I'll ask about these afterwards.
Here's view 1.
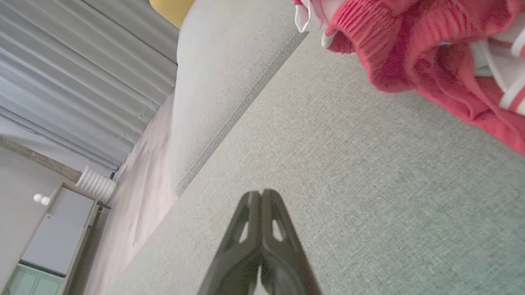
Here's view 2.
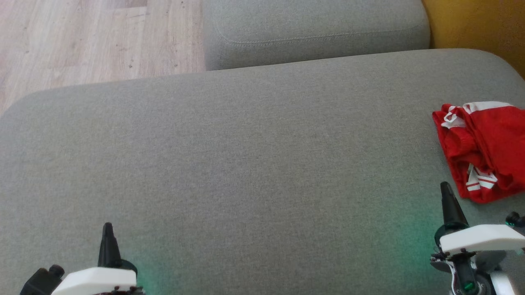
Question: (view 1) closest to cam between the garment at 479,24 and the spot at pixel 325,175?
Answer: the garment at 479,24

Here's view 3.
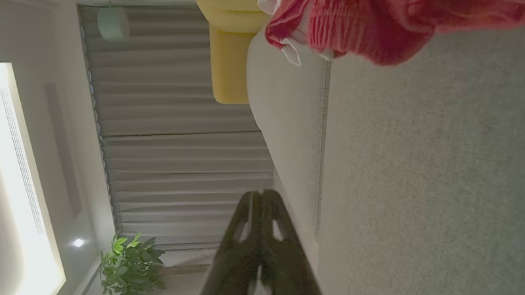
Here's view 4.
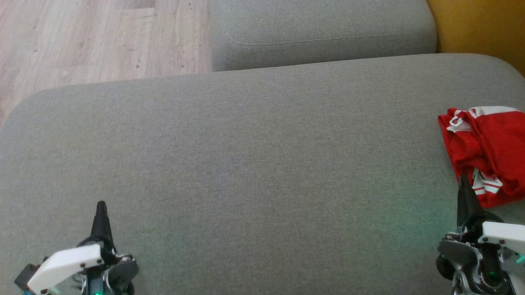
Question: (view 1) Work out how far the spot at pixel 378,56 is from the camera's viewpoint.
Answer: approximately 15.8 centimetres

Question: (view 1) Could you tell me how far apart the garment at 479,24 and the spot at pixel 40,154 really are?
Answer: approximately 387.3 centimetres

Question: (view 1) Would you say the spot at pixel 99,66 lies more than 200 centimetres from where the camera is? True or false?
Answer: true

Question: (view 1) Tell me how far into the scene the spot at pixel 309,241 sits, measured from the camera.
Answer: approximately 20.1 centimetres

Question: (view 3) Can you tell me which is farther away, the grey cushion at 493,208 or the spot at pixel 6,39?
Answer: the spot at pixel 6,39

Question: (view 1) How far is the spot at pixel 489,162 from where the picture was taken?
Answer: approximately 14.7 centimetres

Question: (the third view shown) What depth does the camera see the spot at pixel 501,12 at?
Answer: approximately 12.6 centimetres

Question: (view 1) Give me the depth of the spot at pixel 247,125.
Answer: approximately 39.5 centimetres

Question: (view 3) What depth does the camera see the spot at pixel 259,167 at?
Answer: approximately 402.4 centimetres

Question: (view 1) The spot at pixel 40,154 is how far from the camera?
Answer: approximately 322.0 centimetres

